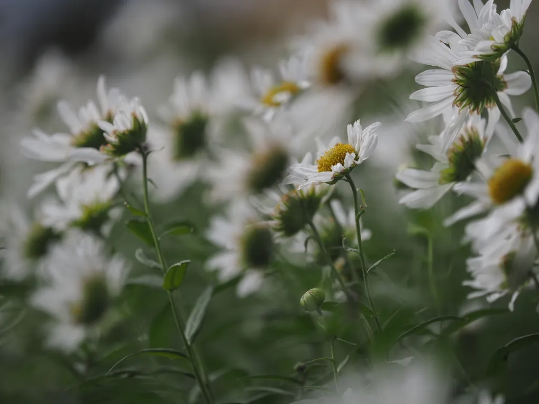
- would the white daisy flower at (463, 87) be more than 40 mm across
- yes
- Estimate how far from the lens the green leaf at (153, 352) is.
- 37.7 cm
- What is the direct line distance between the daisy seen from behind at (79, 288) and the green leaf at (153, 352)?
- 13.3 cm
